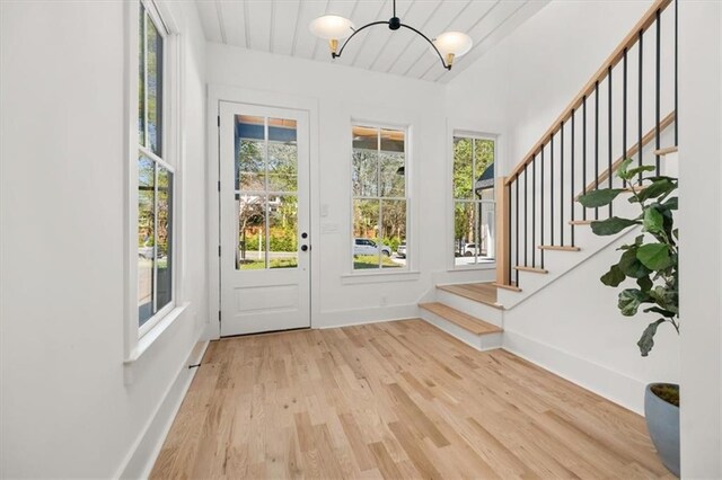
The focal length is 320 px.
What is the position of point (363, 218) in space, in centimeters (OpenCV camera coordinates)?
(3, -26, 382)

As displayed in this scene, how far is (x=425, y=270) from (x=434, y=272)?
0.41 feet

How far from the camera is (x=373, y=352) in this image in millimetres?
2879

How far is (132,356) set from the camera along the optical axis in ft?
4.30

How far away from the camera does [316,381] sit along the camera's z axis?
7.66 ft

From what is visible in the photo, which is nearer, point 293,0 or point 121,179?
point 121,179

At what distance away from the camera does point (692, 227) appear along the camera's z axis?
37.1 inches

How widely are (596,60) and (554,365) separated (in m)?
3.08

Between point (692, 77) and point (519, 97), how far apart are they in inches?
148

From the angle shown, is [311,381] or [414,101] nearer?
[311,381]

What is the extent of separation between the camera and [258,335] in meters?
3.36

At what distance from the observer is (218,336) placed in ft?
10.6

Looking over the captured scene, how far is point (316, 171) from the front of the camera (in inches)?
139

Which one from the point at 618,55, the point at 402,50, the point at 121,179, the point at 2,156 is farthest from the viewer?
the point at 402,50

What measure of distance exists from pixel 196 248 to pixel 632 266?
9.63ft

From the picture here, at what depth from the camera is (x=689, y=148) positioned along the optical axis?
37.3 inches

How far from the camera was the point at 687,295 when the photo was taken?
962 millimetres

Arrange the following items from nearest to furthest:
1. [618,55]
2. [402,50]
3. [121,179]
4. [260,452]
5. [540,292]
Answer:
[121,179] < [260,452] < [618,55] < [540,292] < [402,50]

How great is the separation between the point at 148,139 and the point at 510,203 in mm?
2862

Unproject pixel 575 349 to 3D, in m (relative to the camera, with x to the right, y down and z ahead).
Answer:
(1.52, 0.78, 2.27)

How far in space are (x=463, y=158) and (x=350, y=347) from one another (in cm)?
287

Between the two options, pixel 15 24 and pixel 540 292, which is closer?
pixel 15 24

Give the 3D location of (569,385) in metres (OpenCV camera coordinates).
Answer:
(1.44, 1.01, 2.22)
